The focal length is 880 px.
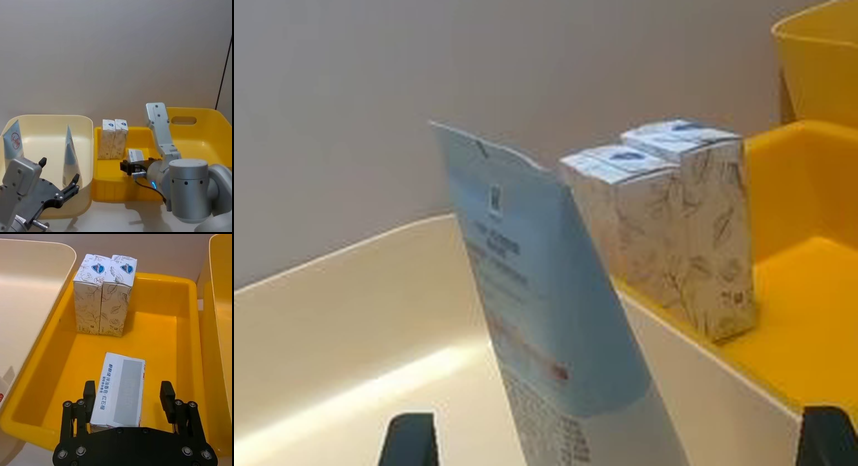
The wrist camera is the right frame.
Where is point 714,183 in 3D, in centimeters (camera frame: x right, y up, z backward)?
(7.7, 2.2, -39.6)

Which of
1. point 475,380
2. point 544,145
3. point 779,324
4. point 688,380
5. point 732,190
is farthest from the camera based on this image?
point 544,145

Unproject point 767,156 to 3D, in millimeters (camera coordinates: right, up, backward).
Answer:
(123, 42, -479)

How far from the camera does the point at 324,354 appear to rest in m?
0.47

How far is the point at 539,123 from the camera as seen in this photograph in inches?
19.44

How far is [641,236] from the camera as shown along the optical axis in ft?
1.26

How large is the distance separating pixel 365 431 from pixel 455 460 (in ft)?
0.21

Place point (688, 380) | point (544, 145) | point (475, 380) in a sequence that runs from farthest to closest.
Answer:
point (544, 145) → point (475, 380) → point (688, 380)

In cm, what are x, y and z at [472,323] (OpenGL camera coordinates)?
(-4.1, -5.1, -49.3)

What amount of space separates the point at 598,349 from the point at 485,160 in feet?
0.17

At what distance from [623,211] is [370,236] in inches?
6.36

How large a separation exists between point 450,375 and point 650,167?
169 mm

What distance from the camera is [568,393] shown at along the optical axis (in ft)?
0.67

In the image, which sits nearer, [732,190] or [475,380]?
[732,190]

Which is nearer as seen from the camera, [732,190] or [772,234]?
[732,190]

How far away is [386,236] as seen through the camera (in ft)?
1.56

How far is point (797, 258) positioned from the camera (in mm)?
488

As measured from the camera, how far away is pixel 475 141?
20.8 cm

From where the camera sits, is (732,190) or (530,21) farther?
(530,21)

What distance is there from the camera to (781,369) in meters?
0.39

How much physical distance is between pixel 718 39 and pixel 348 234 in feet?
0.80

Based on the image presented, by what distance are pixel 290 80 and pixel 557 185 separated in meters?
0.30

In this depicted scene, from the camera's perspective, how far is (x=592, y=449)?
20.9 cm
